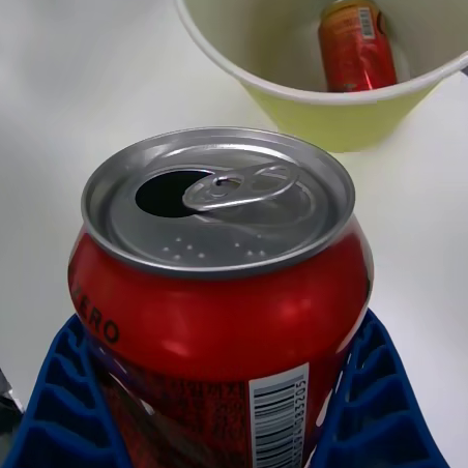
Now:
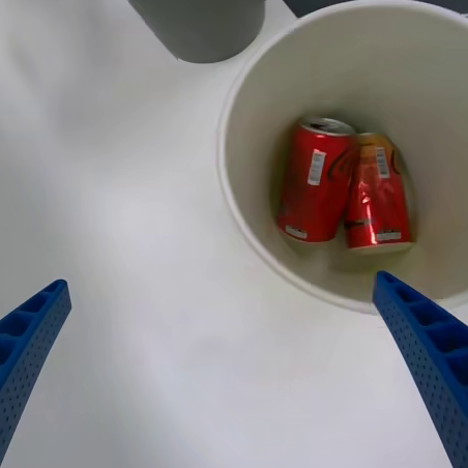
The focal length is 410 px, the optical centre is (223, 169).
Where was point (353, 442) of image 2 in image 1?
[403, 322]
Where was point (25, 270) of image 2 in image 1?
[32, 230]
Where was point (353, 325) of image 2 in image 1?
[379, 204]
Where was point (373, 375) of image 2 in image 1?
[410, 249]
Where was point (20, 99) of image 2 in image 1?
out of view
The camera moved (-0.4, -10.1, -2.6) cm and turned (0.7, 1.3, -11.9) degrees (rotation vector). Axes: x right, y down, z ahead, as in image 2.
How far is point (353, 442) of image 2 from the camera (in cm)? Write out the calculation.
Same point in image 1: (403, 322)
Lens distortion: too large to triangulate
Depth by eye ≈ 42.6 cm
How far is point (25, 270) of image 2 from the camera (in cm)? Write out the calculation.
Same point in image 1: (32, 230)
Lens distortion: small
Without the rotation = (32, 230) rotated by (-0.7, -1.3, 11.9) degrees = (11, 194)
Disparity in y = 194 - 270 = -76 px
Pixels from centre = 194 - 169 = 25 px
Depth = (focal length * move down - pixels from centre * move ahead) / disparity = (410 * (-10.1) - 25 * (-2.6)) / (-76) = (-4141 - (-65)) / (-76) = -4076 / (-76) = 53.6 cm
